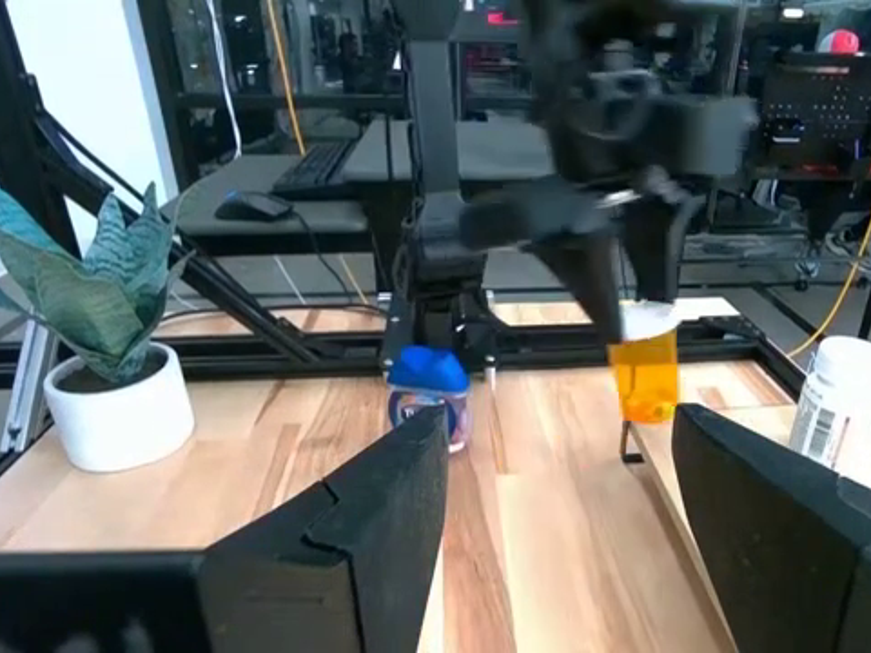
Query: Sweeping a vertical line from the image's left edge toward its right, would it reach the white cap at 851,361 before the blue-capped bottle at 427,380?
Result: No
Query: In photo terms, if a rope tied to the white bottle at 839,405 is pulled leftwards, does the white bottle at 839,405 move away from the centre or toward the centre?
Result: Toward the centre
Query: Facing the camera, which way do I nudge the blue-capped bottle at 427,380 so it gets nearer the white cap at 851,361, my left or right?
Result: Left
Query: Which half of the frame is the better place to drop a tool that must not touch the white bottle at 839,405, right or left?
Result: Left
